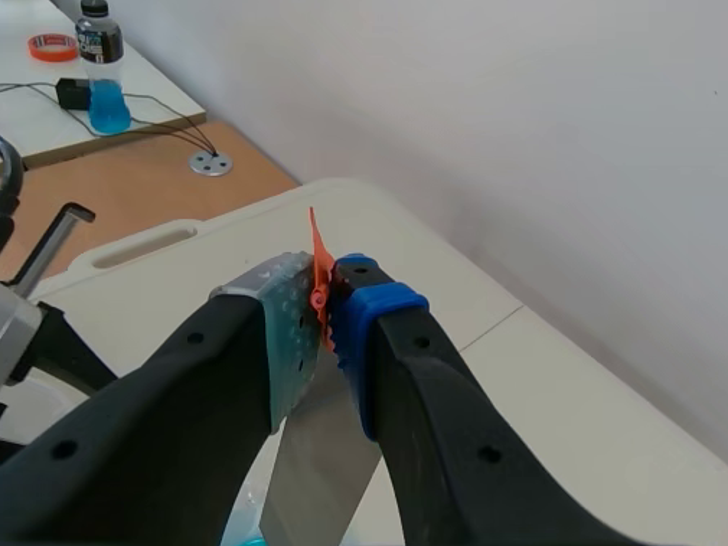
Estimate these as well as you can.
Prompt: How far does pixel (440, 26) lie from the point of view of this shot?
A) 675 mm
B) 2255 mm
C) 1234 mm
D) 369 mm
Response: A) 675 mm

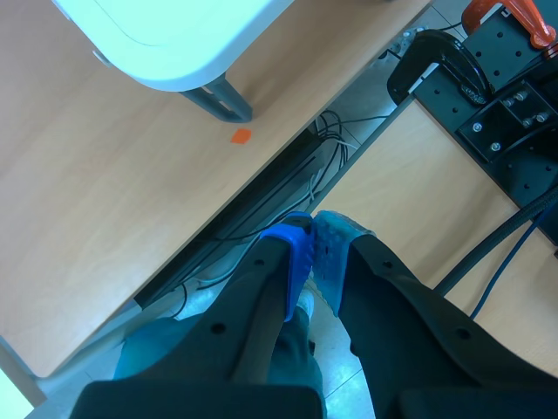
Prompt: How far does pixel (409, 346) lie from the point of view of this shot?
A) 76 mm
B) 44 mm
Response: A) 76 mm

